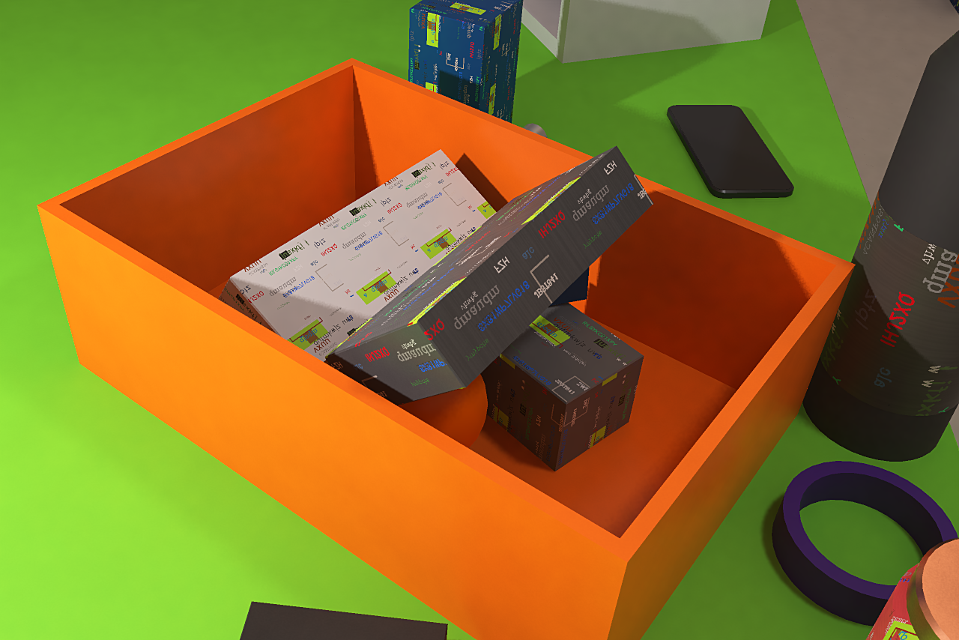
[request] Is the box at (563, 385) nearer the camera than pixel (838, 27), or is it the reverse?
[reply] box at (563, 385)
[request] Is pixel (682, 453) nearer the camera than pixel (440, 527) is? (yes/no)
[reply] No.
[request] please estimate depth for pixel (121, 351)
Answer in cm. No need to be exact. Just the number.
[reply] 57
